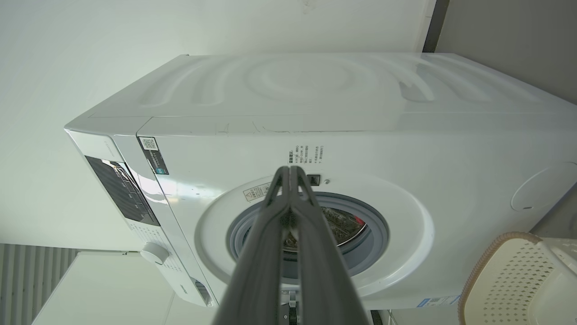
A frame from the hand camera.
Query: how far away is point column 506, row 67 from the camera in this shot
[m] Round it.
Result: About 0.50 m from the camera.
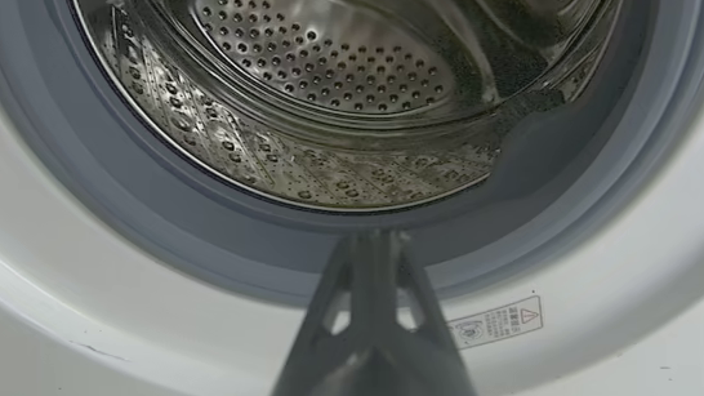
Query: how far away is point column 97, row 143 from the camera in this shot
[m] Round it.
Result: About 0.34 m from the camera.
